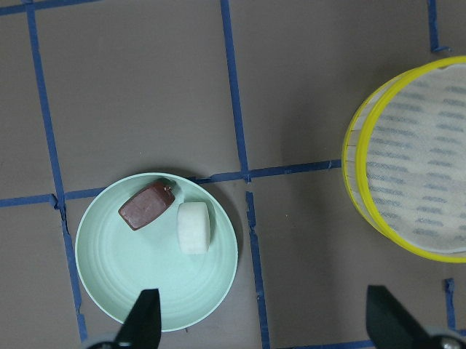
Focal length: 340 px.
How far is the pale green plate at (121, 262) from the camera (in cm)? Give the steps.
Physical size: about 20.0 cm
Edge pixels: (77, 233), (236, 267)
Apparent size = sqrt((236 - 77)^2 + (267 - 233)^2) = 163 px
Depth = focal length * physical size / apparent size = 340 * 20.0 / 163 = 41.7 cm
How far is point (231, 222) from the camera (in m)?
0.436
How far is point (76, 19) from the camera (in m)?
0.420
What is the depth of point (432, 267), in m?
0.431
